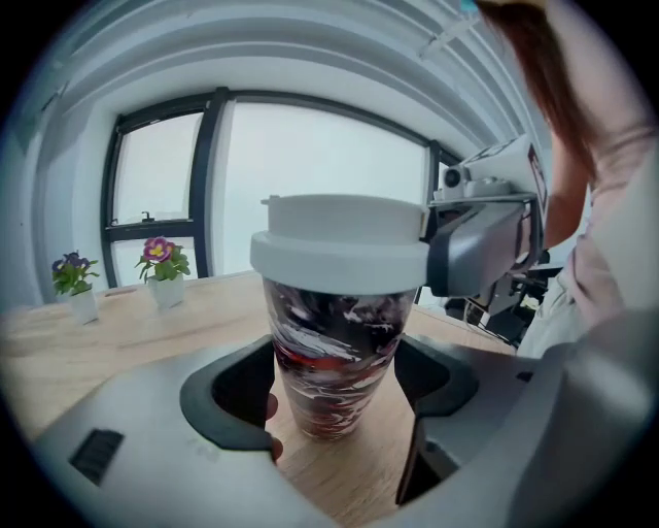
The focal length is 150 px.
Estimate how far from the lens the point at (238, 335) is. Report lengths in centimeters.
The image puts the point at (238, 335) at a depth of 22 centimeters.
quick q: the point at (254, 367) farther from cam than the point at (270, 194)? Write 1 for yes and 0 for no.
0
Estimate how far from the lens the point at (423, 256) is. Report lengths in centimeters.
The distance from the camera to the point at (423, 256) comes out to 6 centimeters.
